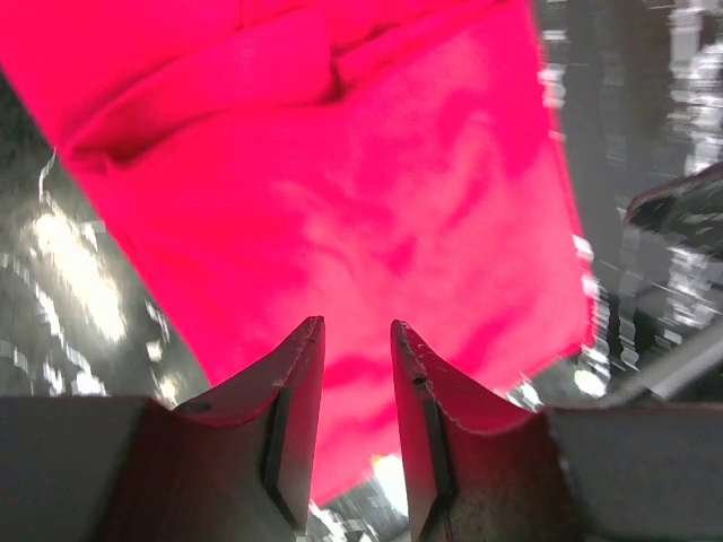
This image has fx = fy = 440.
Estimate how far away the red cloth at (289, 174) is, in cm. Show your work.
Actual span ≈ 21.7 cm
Edge pixels: (138, 267), (532, 25)
Apparent span = √((532 - 138)² + (267 - 25)²) = 462 px
Depth = focal length × actual span / apparent span = 440 × 21.7 / 462 = 20.7 cm
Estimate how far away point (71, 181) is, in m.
0.169
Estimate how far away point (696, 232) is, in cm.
15.7
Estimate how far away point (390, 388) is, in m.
0.240
